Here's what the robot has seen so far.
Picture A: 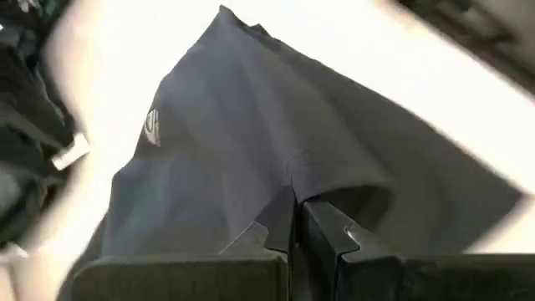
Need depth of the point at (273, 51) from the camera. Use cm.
about 18.7 centimetres
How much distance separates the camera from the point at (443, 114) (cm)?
about 19.3 centimetres
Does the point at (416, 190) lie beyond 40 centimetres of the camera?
no
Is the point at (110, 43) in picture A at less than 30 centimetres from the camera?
no
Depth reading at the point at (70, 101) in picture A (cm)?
about 40.7 centimetres
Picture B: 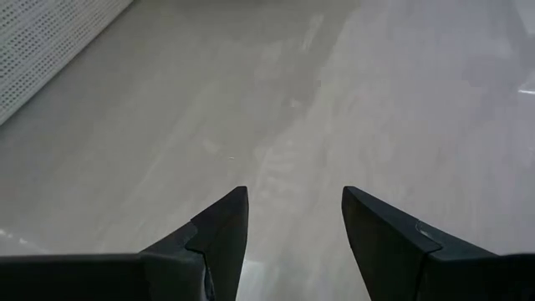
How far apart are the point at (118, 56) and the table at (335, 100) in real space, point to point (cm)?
about 21.0 centimetres
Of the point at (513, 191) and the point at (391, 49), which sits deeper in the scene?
the point at (391, 49)
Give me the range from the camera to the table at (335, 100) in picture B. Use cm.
about 21.7 centimetres
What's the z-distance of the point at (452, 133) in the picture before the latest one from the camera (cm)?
about 18.9 centimetres
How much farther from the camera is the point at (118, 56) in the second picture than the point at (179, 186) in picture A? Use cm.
5.6 centimetres
